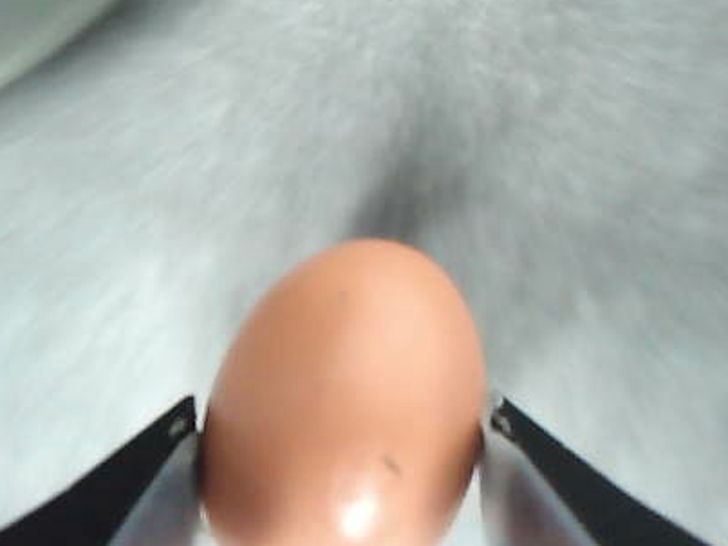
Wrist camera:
Locate the reddish-brown egg and estimate the distance from the camera (centimetres). Don't guess: give "null" if it isn't shown.
=> (x=345, y=425), 11 cm
Give me the depth of the point at (x=463, y=315). Round it.
=> 12 cm
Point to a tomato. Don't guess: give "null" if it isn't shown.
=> null
From this vantage point, how far off is the point at (x=551, y=512)? Round it.
=> 10 cm
